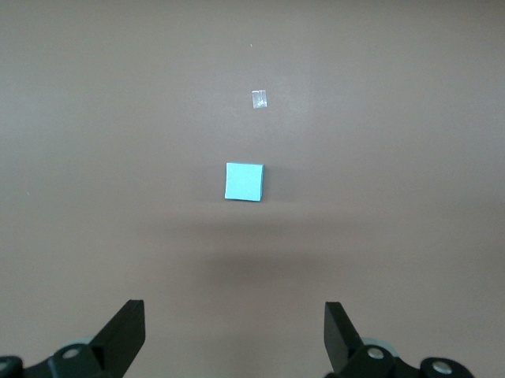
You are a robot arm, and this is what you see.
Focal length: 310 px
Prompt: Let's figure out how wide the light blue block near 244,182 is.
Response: 6.2 centimeters.

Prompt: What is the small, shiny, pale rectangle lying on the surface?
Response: Possibly a piece of clear tape

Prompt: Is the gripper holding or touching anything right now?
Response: No, its fingers are apart and nothing is between or against them.

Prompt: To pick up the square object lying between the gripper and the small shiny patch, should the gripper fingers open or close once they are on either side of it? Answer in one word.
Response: Close

